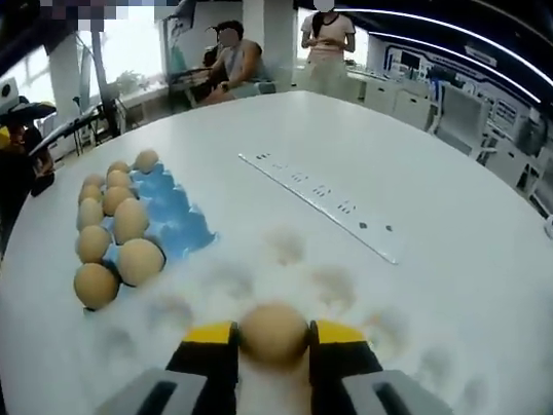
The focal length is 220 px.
depth order the point at (221,145) vs the point at (148,106) - farther:
The point at (148,106)
the point at (351,202) ↔ the point at (148,106) distance:
2699 millimeters
the point at (149,303) camera distance:
126 millimeters
camera proximity the point at (351,202) vs the point at (292,47):
The point at (351,202)
